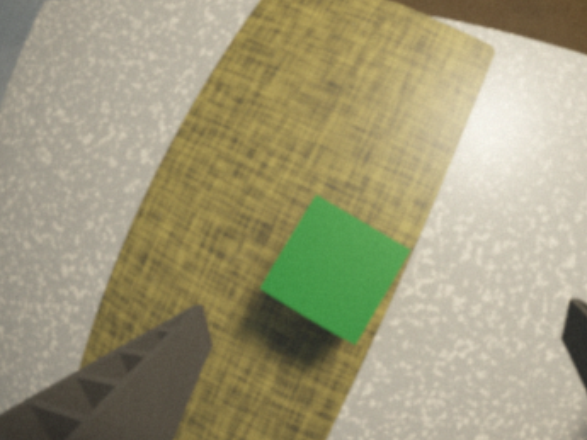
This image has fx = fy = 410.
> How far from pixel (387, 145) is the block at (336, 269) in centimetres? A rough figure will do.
12
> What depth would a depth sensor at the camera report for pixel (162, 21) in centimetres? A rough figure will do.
34
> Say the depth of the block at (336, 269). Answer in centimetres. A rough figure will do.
22
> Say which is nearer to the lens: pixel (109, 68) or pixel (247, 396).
pixel (247, 396)
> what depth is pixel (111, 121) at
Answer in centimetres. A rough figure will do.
33
